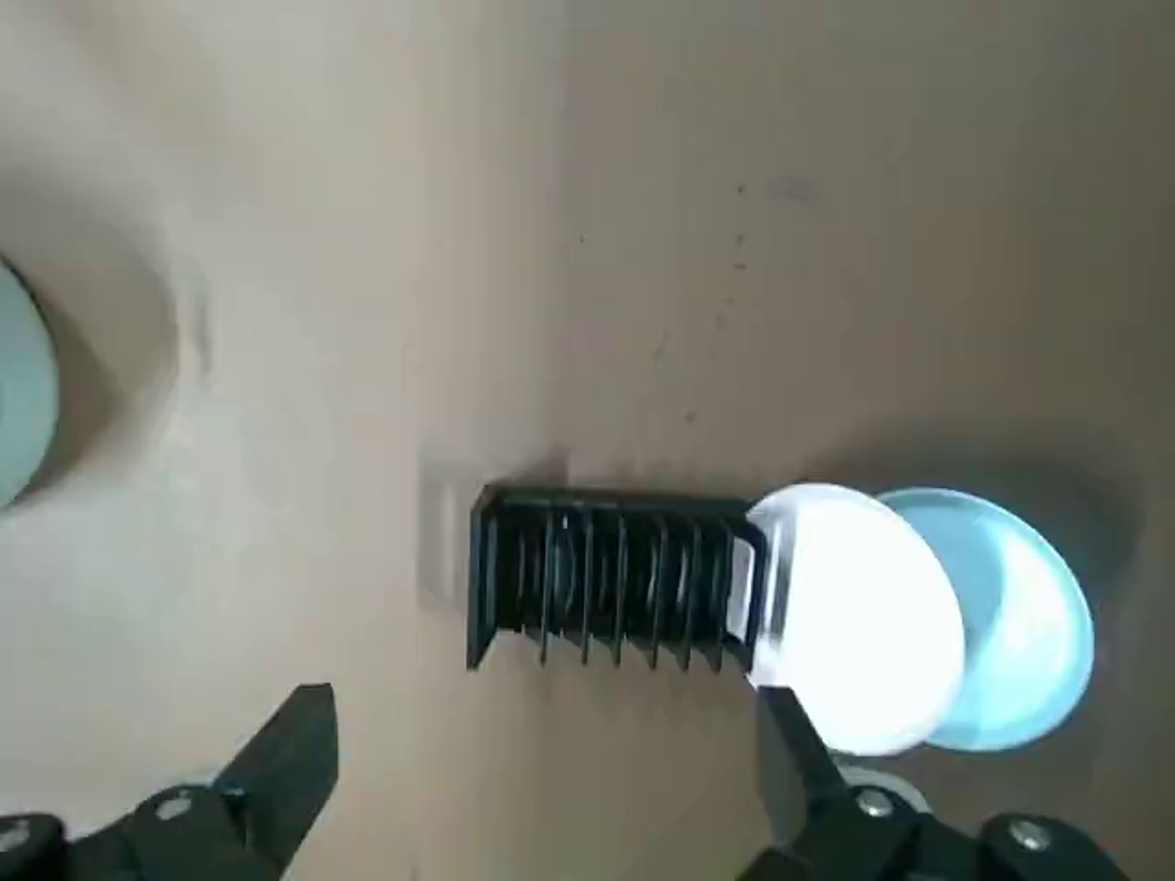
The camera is 54.2 centimetres above the tabletop.
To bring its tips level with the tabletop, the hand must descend 39.9 centimetres.
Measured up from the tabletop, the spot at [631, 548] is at 3.7 centimetres.
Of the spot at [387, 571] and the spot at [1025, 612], the spot at [387, 571] is lower.
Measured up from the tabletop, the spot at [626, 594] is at 3.8 centimetres.
